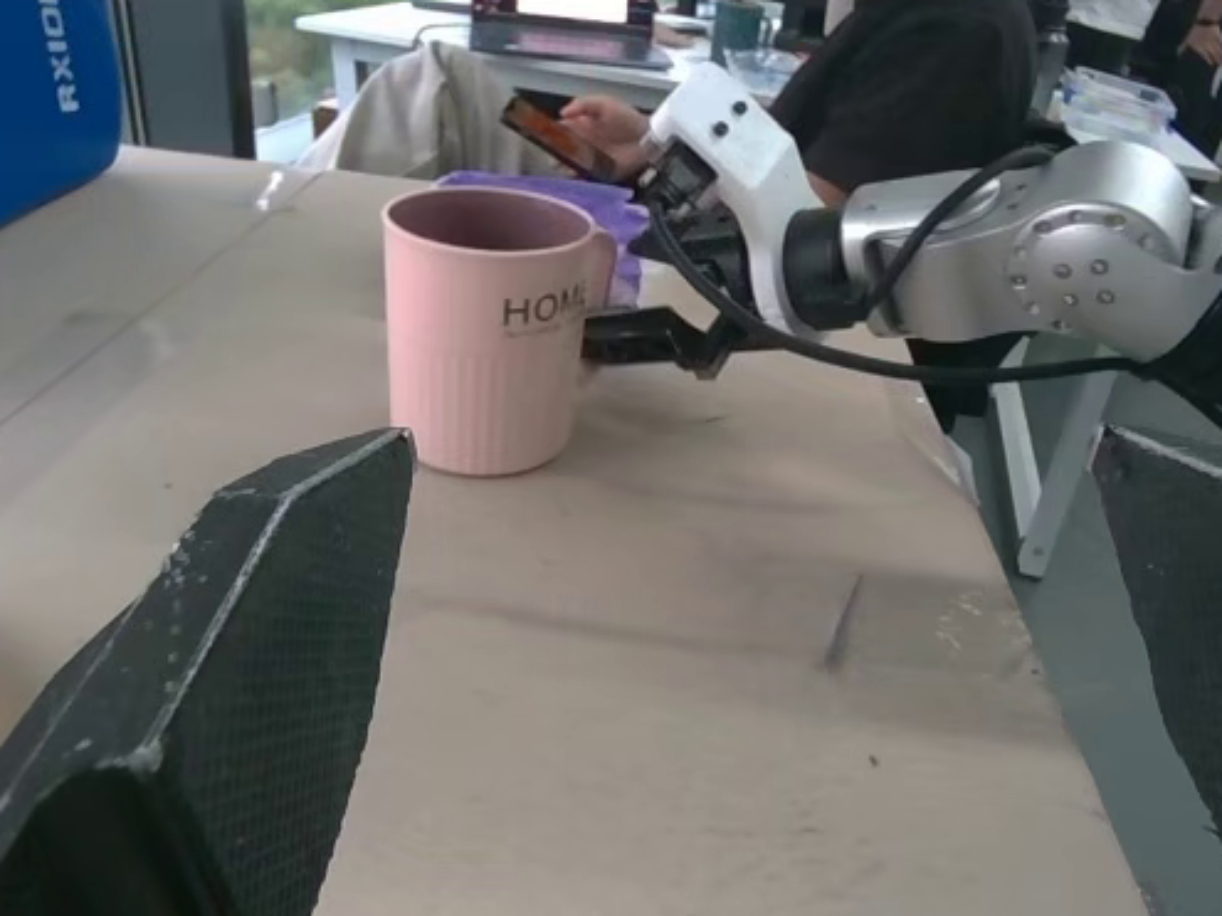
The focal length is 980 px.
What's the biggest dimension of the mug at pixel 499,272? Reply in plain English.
Roughly 11.9cm.
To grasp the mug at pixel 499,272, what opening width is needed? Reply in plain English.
The mug at pixel 499,272: about 7.0cm.
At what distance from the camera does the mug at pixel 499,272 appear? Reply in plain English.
33.1cm or so.
